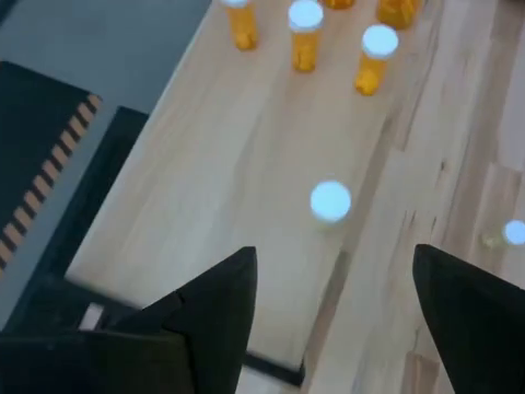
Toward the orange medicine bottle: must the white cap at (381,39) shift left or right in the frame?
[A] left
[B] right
A
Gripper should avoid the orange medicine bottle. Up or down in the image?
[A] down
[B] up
A
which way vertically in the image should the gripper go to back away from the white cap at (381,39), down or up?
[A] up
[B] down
B
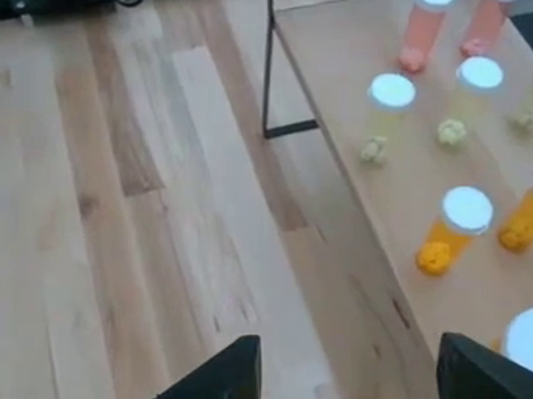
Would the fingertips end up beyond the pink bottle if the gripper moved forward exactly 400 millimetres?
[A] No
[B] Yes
B
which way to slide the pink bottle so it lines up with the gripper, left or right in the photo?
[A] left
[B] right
A
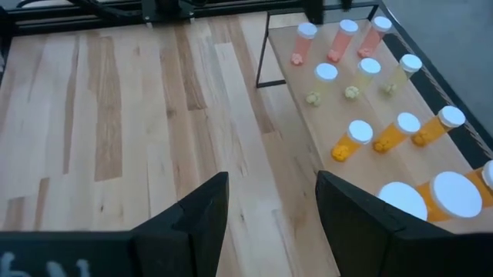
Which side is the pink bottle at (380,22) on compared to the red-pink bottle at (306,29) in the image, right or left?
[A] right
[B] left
A
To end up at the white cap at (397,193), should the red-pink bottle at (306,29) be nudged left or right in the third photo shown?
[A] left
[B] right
B
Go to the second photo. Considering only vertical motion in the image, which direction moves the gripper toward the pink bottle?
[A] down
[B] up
B
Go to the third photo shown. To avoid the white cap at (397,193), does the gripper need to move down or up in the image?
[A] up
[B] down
A
